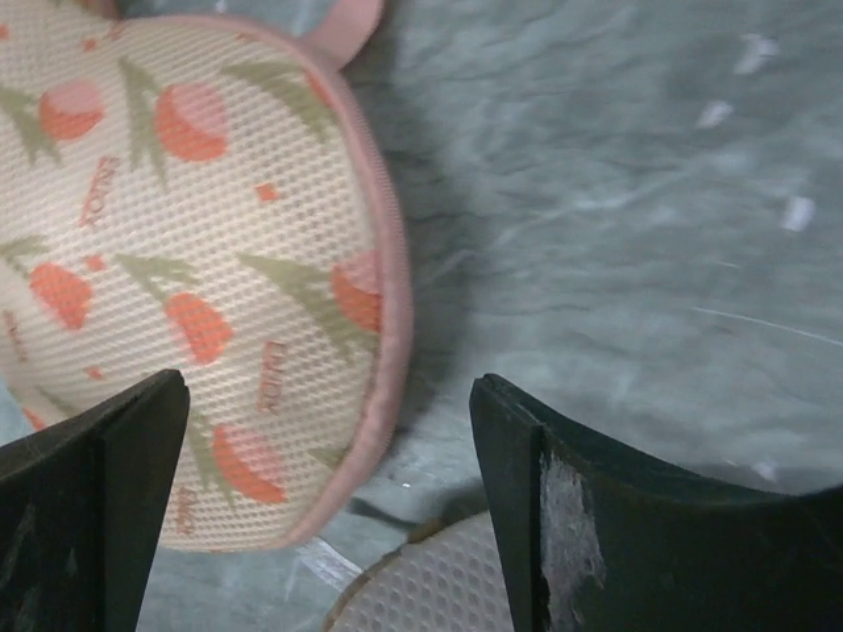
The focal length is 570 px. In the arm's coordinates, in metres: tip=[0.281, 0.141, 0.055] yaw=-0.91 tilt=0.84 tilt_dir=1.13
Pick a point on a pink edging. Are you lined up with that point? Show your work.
Pink edging: at (353, 473)
Spot straight below the gripper: (338, 379)
Offset right in the picture ≈ 0.001 m
Offset up in the picture ≈ -0.030 m
Picture right, in the arm's axes = (cos(yaw), sin(yaw)) = (cos(-0.91), sin(-0.91)) = (0.614, -0.790)
Picture up, in the arm's axes = (-sin(yaw), cos(yaw)) = (0.790, 0.614)
Move = offset right × picture right + offset up × picture up = 0.001 × (0.614, -0.790) + (-0.030) × (0.790, 0.614) = (-0.023, -0.019) m
New position = tip + move = (0.281, 0.141) + (-0.023, -0.019) = (0.258, 0.122) m
Length of the move = √((-0.023)² + (-0.019)²) = 0.030 m
Lined up (within 0.02 m)? 0.030 ≥ 0.02, so no
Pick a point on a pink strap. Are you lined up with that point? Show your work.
Pink strap: at (349, 25)
Spot straight below the gripper: (338, 379)
Offset right in the picture ≈ -0.017 m
Offset up in the picture ≈ 0.104 m
Picture right, in the arm's axes = (cos(yaw), sin(yaw)) = (cos(-0.91), sin(-0.91)) = (0.614, -0.790)
Picture up, in the arm's axes = (-sin(yaw), cos(yaw)) = (0.790, 0.614)
Move = offset right × picture right + offset up × picture up = -0.017 × (0.614, -0.790) + 0.104 × (0.790, 0.614) = (0.072, 0.077) m
New position = tip + move = (0.281, 0.141) + (0.072, 0.077) = (0.353, 0.218) m
Length of the move = √(0.072² + 0.077²) = 0.105 m
Lined up (within 0.02 m)? 0.105 ≥ 0.02, so no
